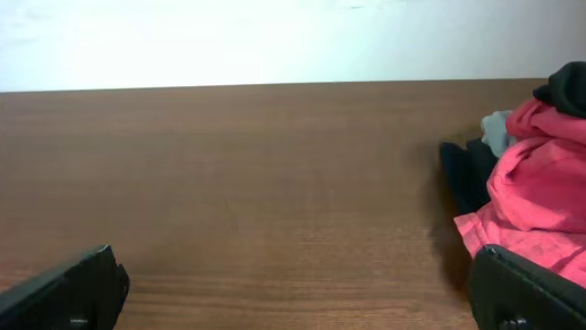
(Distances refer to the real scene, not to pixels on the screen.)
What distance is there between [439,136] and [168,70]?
42.4 centimetres

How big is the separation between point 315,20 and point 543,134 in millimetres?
368

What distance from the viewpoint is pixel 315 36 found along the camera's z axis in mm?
564

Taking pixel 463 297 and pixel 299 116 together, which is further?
pixel 299 116

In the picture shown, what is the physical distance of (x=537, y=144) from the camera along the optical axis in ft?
0.920

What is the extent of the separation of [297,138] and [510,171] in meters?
0.249

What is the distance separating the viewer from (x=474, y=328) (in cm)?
25.4

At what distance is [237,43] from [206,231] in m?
0.338

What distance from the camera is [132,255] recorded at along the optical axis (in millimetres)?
320

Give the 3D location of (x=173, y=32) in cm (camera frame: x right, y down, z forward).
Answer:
(-18.0, -20.0, 56.0)

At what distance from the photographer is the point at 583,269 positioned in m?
0.215

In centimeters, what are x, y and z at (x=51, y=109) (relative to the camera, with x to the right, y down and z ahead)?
(-37.1, -8.5, 56.4)

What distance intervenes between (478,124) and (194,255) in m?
0.394

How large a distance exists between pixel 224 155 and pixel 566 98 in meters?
0.332

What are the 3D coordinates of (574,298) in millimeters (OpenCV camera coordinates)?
(51, 24, 66)

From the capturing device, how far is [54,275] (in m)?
0.073

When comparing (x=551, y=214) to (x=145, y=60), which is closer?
(x=551, y=214)

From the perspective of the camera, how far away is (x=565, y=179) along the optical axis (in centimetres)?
25.0

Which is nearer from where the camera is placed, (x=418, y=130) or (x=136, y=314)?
(x=136, y=314)

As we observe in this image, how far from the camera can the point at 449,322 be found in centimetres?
25.8

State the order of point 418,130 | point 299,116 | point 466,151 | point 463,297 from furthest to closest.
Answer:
1. point 299,116
2. point 418,130
3. point 466,151
4. point 463,297

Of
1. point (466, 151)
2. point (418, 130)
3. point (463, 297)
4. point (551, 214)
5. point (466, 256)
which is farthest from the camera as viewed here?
point (418, 130)

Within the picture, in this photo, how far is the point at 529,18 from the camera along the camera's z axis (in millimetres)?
548
